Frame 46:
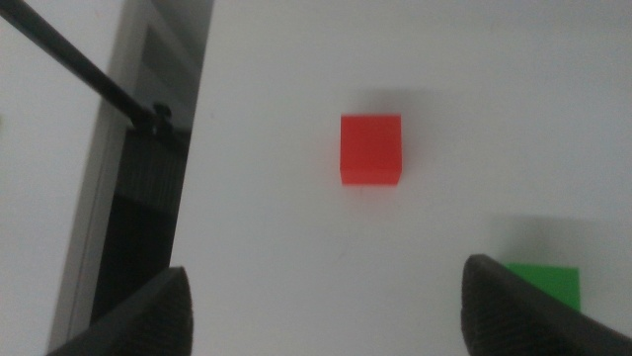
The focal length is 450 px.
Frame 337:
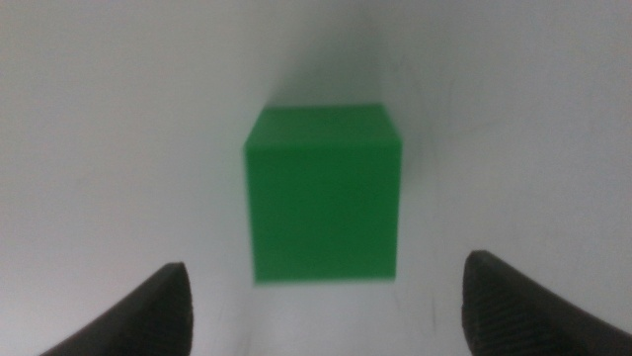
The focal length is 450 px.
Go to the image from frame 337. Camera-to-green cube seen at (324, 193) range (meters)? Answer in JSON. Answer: {"estimate_m": 0.138}
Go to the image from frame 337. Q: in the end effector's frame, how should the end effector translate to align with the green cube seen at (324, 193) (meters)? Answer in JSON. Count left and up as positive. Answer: {"left_m": 0.001, "up_m": 0.018}
